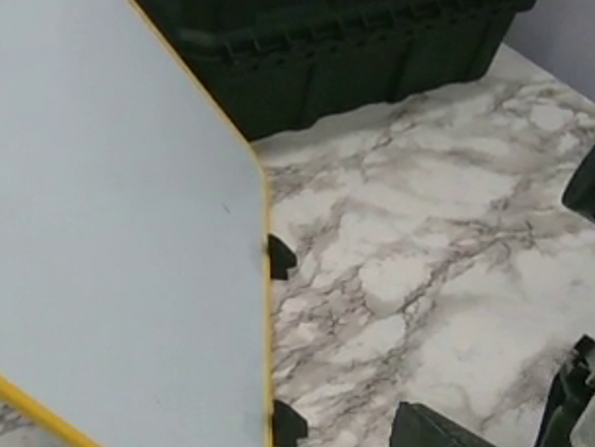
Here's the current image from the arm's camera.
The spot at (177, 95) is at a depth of 54.6 centimeters.
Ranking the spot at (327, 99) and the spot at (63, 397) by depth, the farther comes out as the spot at (327, 99).
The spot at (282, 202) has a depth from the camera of 66.0 centimeters.
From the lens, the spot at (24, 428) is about 44.6 centimeters away.
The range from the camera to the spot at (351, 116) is 78.0 centimeters.
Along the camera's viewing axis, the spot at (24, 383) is 29.1 centimeters out.
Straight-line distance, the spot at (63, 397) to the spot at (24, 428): 16.4 centimeters.
